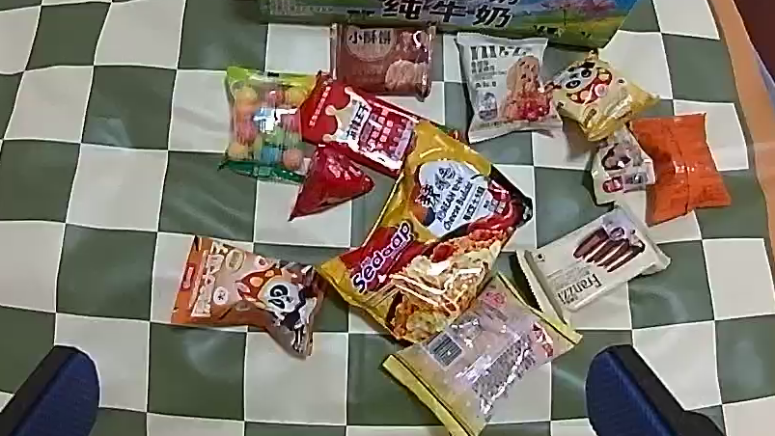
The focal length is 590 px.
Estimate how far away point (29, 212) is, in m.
0.46
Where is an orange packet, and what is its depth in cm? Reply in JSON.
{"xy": [680, 168], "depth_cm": 48.0}
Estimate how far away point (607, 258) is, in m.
0.46
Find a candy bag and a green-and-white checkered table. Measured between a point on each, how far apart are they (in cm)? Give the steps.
Candy bag: at (265, 134), depth ≈ 49.0 cm
Green-and-white checkered table: at (106, 62), depth ≈ 50.5 cm
Gap in the image plane ≈ 16.7 cm
Depth gap = 50.5 − 49.0 = 1.5 cm
Total distance = √(gap in the image plane² + depth gap²) = √(16.7² + 1.5²) = 16.8 cm
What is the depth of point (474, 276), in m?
0.45
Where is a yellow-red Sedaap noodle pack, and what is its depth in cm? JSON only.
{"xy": [425, 245], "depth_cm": 45.2}
